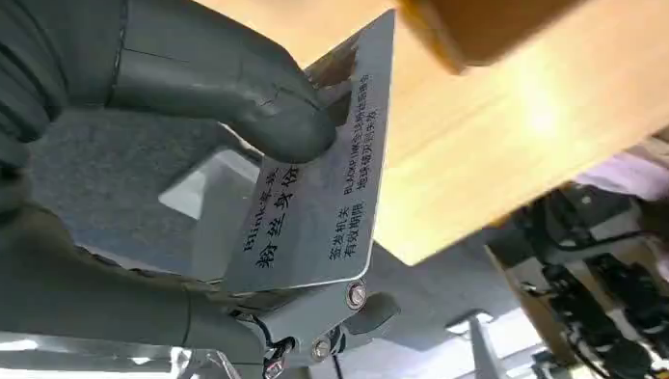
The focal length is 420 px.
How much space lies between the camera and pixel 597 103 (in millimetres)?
423

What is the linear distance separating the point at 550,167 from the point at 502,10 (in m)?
0.383

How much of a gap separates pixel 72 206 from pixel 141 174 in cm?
25.9

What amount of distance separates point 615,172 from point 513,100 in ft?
1.674

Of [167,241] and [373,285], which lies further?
[373,285]

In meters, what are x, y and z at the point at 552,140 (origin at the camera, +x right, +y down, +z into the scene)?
(0.228, -0.051, 0.448)

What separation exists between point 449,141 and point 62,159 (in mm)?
1162

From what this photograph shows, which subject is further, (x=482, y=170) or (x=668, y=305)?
(x=668, y=305)

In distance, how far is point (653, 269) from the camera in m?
1.659

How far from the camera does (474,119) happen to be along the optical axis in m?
0.385

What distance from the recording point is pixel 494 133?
410 millimetres

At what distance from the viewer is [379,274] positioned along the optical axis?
230.8 centimetres

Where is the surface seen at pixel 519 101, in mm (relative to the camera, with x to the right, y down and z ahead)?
(166, -79, 386)

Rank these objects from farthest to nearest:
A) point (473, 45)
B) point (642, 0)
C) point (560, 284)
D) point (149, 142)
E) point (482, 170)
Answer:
point (560, 284)
point (149, 142)
point (482, 170)
point (642, 0)
point (473, 45)

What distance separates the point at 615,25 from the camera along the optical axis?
352mm

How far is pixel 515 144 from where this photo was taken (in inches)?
17.03

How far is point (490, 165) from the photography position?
1.472 feet
